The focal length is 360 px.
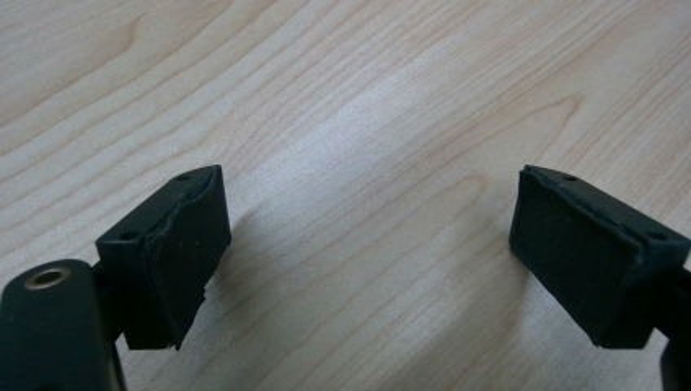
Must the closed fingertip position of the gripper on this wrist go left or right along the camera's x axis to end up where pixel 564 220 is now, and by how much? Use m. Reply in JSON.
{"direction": "right", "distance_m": 0.036}

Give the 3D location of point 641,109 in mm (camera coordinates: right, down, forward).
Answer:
(101, -29, 120)

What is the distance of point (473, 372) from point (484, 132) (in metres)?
0.072

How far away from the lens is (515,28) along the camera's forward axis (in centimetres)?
13.5

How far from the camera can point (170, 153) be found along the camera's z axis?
0.371 feet

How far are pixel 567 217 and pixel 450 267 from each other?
0.115 feet

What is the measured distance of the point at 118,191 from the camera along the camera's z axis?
0.354ft

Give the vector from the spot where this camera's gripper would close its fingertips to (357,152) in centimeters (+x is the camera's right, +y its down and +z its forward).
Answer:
(-0.6, -1.6, 0.2)

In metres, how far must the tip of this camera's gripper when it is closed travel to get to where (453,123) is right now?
0.038

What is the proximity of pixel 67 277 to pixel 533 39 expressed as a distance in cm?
15.7

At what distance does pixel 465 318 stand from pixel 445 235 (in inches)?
0.91

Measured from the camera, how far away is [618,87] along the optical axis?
0.124 m

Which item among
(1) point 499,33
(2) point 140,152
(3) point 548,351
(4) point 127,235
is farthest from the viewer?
(1) point 499,33

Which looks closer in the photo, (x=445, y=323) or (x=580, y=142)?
(x=445, y=323)

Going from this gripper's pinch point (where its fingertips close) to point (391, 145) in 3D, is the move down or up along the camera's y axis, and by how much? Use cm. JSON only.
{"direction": "up", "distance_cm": 1.8}

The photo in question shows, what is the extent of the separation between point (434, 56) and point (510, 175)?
52mm

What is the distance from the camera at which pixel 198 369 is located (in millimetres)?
89

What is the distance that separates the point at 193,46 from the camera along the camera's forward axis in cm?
13.1

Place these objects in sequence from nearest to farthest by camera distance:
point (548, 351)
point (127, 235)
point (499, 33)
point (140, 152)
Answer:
1. point (127, 235)
2. point (548, 351)
3. point (140, 152)
4. point (499, 33)

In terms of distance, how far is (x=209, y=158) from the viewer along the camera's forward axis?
0.112m

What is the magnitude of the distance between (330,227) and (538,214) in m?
0.054

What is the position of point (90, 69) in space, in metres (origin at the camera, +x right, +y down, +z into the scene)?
(-0.092, -0.046, 0.127)

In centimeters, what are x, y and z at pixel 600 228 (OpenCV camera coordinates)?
(4.7, 0.6, 6.4)

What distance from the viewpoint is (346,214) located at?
10.5 centimetres

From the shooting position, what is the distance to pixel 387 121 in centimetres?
11.8

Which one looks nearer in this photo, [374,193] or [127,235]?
[127,235]

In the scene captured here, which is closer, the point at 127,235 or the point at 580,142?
the point at 127,235
